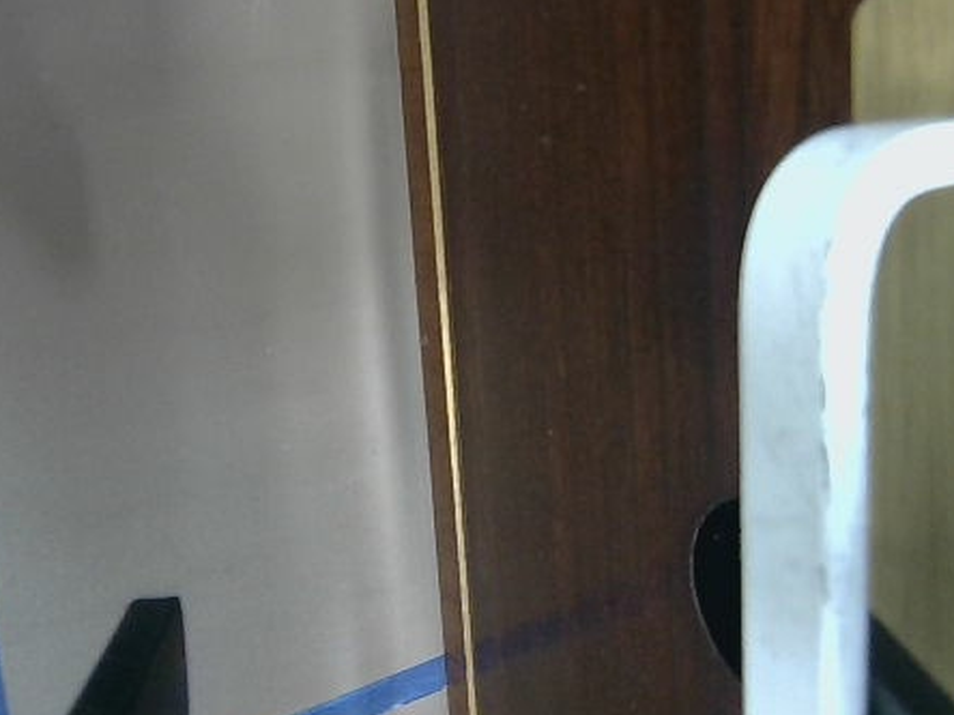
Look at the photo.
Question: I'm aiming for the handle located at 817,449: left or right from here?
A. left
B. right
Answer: B. right

